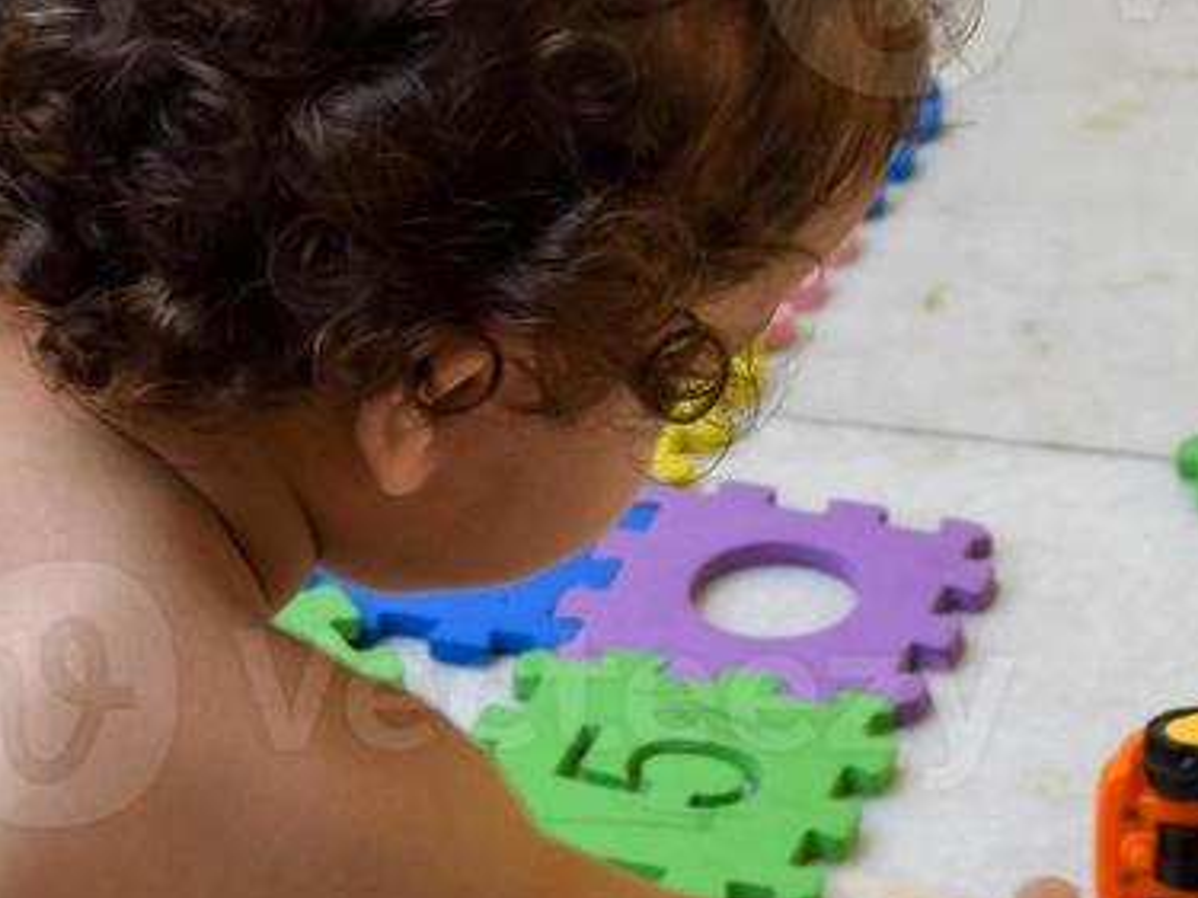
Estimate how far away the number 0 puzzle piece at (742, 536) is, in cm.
161.7
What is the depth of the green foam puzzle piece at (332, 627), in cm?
160.7
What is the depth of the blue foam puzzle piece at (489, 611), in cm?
160.9
